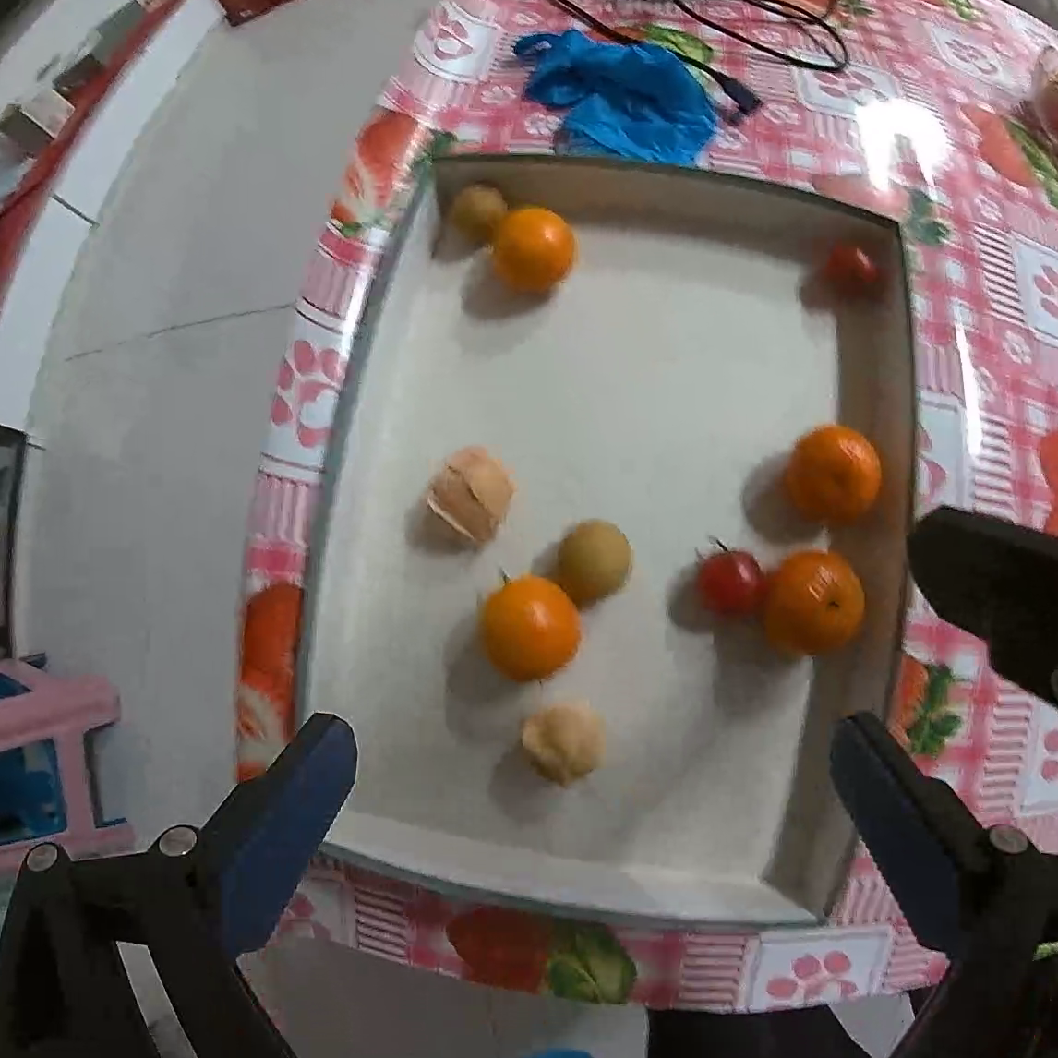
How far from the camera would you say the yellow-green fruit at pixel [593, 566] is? It's about 188 millimetres away.
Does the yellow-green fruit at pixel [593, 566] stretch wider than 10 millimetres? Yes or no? yes
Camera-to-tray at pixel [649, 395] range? The depth is 215 millimetres.
